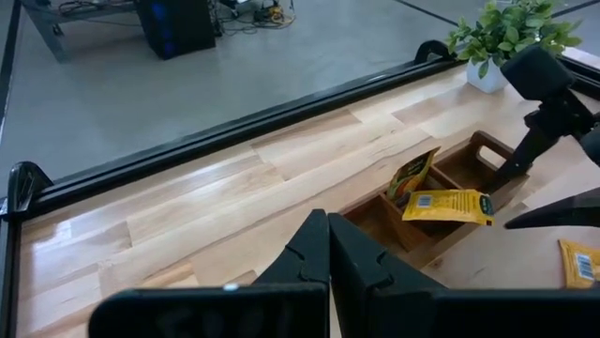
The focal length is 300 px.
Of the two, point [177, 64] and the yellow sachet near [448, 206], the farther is point [177, 64].
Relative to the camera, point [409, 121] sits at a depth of 0.477 m.
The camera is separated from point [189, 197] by 0.369 m.
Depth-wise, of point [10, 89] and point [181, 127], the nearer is point [181, 127].
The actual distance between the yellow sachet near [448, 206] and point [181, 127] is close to 1.811 m.
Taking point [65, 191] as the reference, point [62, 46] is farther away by 2.220 m.
